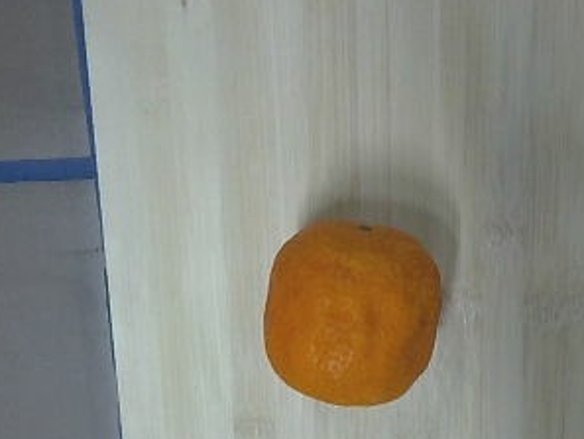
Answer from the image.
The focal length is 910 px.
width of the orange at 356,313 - 7.0 centimetres
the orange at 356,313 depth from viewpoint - 34.3 centimetres
